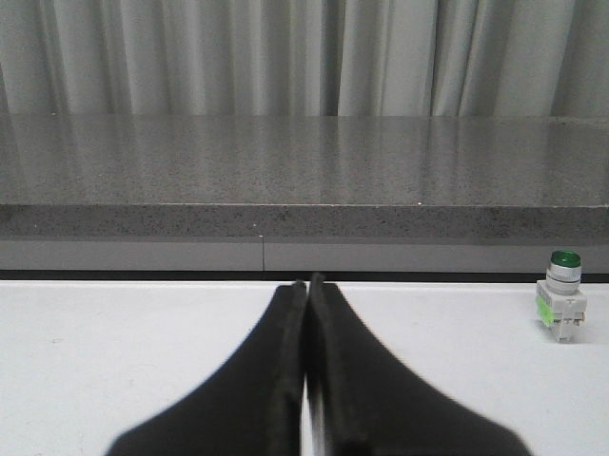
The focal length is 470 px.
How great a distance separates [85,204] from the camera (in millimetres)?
517

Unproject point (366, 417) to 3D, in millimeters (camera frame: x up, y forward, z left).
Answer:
(-28, 63, -8)

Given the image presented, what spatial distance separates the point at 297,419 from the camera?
7.7cm

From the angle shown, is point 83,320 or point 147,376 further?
point 83,320

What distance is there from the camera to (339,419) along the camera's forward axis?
0.212ft

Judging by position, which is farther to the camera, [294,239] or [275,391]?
[294,239]

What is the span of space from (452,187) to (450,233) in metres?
0.074

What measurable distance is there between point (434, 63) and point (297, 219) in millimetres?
723

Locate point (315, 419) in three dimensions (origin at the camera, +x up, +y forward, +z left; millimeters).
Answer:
(-42, 93, -2)

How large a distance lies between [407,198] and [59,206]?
0.388 m

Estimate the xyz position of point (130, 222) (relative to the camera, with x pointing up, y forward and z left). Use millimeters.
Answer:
(-18, 523, 195)

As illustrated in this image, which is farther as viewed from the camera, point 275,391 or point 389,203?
point 389,203

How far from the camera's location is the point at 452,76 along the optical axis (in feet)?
3.508

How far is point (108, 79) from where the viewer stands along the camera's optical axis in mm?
1124

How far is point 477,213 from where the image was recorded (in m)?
0.509

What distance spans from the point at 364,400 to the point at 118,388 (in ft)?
1.225

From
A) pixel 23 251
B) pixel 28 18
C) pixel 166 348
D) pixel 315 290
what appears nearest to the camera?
pixel 315 290

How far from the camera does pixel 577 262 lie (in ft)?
1.359

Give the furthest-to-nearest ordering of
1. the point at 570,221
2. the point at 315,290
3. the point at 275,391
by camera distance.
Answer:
the point at 570,221, the point at 315,290, the point at 275,391

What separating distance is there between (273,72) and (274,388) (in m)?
1.083

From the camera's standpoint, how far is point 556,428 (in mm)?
342

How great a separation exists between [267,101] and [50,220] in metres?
0.673

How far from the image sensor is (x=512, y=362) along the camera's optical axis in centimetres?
41.0
